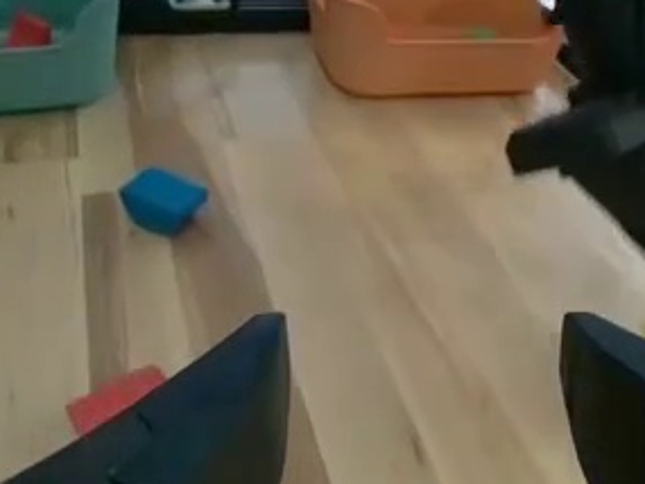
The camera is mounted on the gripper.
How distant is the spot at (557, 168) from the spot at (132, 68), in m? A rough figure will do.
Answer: 0.36
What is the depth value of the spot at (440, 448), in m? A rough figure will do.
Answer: 0.31
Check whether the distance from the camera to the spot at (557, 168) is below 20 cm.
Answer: no
